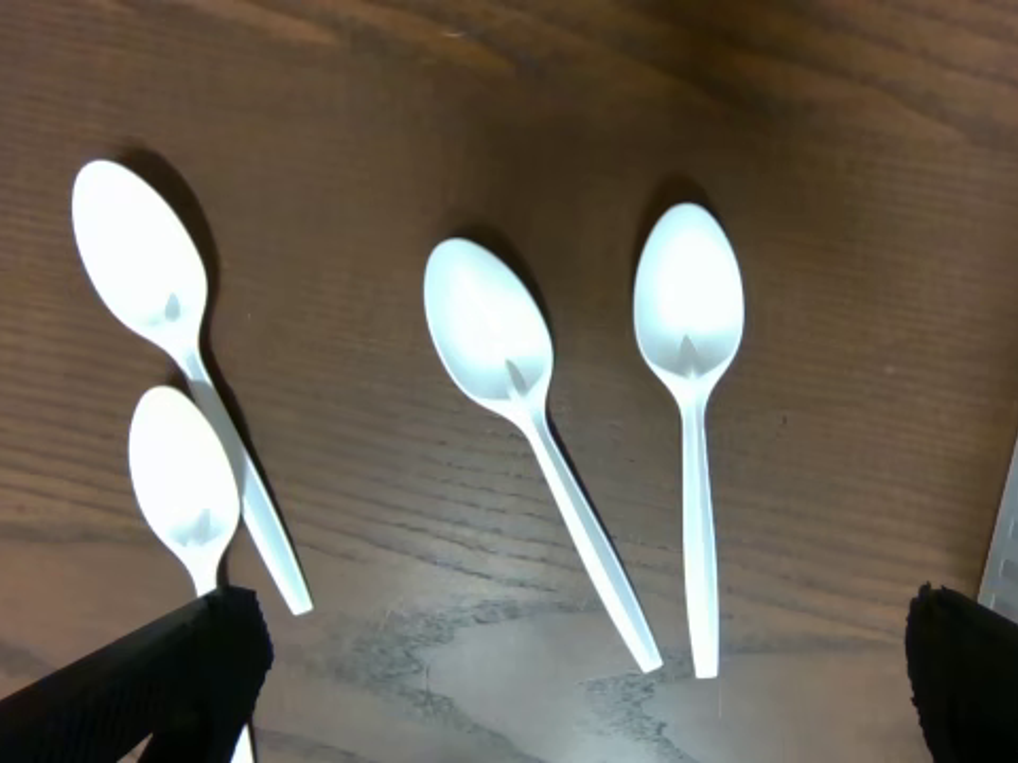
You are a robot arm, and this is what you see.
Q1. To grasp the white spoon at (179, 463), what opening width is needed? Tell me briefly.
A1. About 36 mm across.

